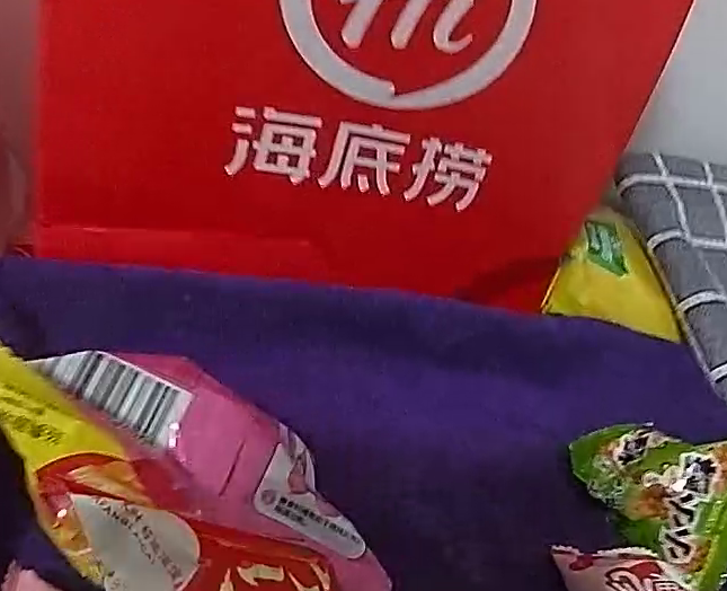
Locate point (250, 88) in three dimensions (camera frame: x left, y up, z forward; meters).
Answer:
(0.035, 0.068, 0.218)

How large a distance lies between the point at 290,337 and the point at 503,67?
0.129 metres

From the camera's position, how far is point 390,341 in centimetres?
28.0

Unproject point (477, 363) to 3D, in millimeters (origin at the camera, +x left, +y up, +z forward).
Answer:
(-49, -28, 293)

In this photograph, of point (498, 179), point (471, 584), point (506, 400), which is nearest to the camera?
point (471, 584)

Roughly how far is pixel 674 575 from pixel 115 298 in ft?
0.723

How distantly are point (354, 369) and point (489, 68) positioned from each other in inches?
5.00

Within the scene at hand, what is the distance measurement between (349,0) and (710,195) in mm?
281

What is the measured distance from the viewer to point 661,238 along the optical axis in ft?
1.148

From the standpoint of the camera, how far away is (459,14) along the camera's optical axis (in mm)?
215

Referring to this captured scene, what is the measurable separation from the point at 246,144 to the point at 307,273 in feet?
0.197

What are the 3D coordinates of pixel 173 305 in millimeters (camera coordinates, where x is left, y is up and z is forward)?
(69, -2, 248)

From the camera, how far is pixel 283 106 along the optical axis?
0.225m

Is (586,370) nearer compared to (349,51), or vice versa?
(349,51)

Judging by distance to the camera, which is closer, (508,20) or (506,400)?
(508,20)

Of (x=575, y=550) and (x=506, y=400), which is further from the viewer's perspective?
(x=506, y=400)

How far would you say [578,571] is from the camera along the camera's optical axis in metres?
0.214

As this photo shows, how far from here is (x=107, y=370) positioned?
0.473 feet

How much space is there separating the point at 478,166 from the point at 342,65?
2.58 inches

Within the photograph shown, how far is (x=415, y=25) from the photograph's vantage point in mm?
215

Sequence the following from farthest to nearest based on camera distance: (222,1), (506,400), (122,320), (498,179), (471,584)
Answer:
1. (506,400)
2. (498,179)
3. (122,320)
4. (471,584)
5. (222,1)

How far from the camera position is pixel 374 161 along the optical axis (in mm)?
247

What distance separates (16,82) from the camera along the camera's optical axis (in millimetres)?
282
